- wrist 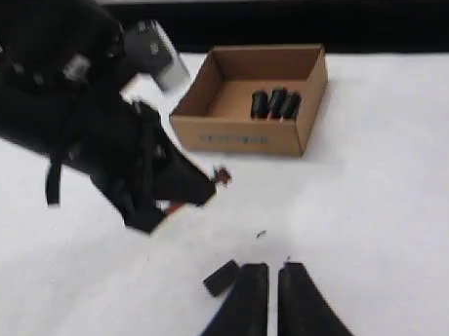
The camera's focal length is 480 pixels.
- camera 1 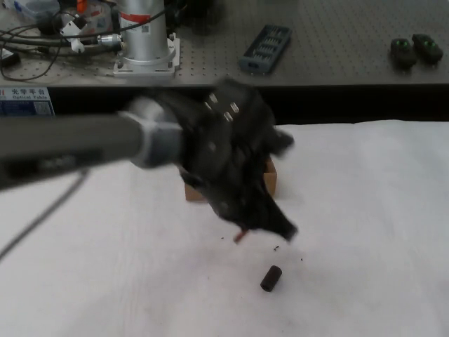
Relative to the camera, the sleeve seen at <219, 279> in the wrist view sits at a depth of 41.4 centimeters.
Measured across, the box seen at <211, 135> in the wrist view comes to 16.4 centimeters.
